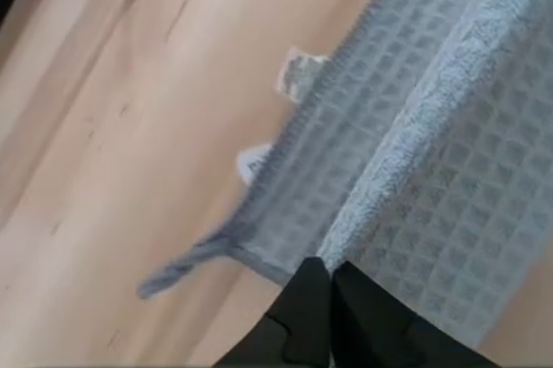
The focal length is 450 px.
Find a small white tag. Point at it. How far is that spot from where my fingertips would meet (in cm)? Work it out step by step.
Where the fingertips would meet: at (329, 285), depth ≈ 11.0 cm
Small white tag: at (301, 66), depth ≈ 16.4 cm
Forward = object depth - fingertip depth = 16.4 - 11.0 = 5.4 cm
Right of the fingertips ≈ -0.5 cm
Down from the fingertips ≈ -7.1 cm
Distance = sqrt(forward^2 + right^2 + down^2) = sqrt(5.4^2 + (-0.5)^2 + (-7.1)^2) = 8.9 cm
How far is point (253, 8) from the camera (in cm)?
17.3
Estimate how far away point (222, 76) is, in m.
0.174
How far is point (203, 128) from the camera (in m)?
0.175
